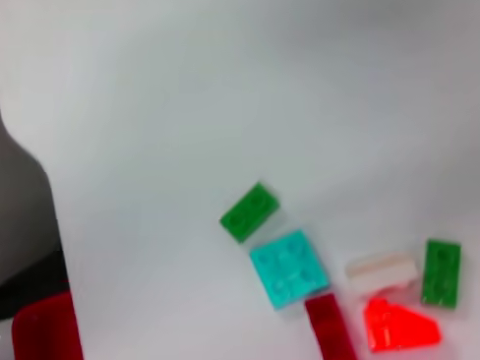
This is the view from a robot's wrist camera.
need width of the cyan block
3.1 cm.

What is the distance between the camera and the cyan block?
30.8 cm.

